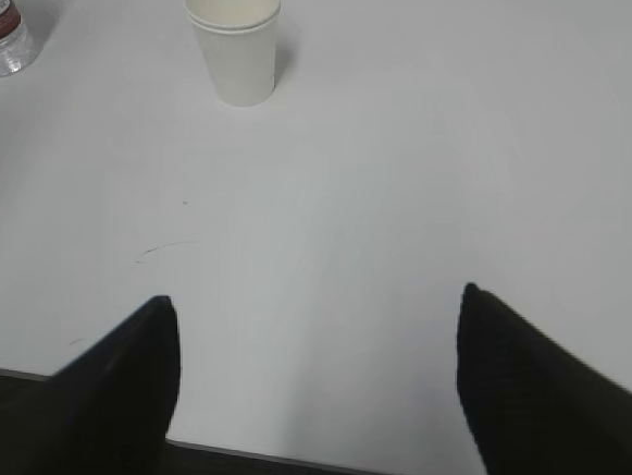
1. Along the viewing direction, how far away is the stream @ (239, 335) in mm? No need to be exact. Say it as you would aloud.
not in this picture
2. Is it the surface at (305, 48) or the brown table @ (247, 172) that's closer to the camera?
can't see any brown table
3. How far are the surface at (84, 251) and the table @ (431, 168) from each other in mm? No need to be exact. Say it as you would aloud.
two hundred sixty-nine millimetres
